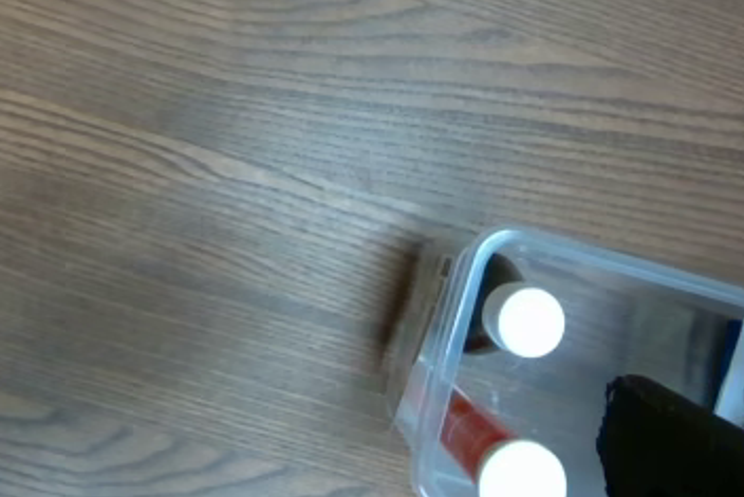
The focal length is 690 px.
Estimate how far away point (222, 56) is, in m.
0.40
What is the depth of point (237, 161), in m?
0.40
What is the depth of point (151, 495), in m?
0.38
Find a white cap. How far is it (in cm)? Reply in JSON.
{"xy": [525, 483], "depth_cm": 26.3}
